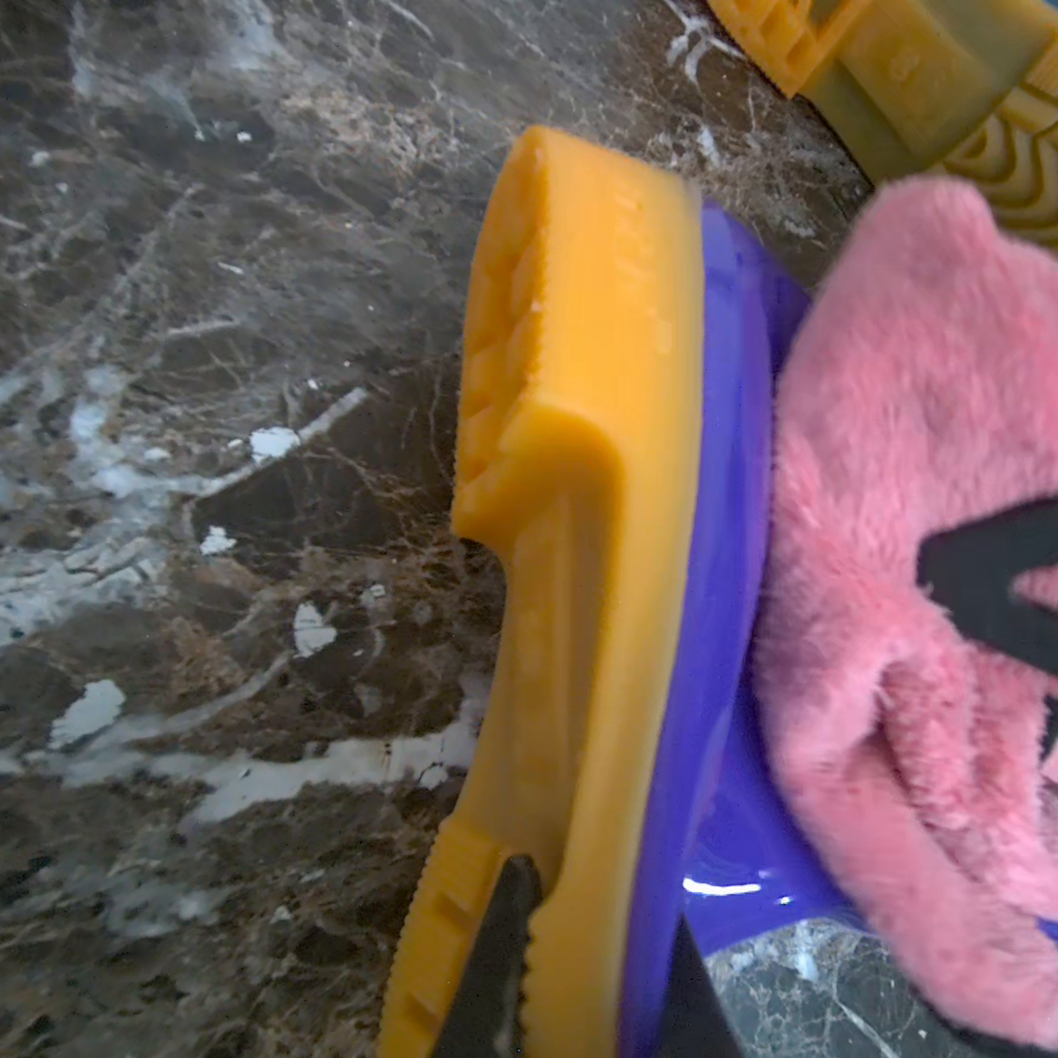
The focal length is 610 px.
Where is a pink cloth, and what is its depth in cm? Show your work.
Pixel: (975, 387)
Edges: (963, 183), (979, 1031)
Size in the image = √((979 - 963)² + (1031 - 183)²) = 848 px
True size ≈ 15.4 cm
Depth = focal length · true size / size in the image = 610 · 15.4 / 848 = 11.1 cm
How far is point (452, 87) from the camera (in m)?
0.174
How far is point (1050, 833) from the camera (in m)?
0.123
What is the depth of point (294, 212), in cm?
14.5
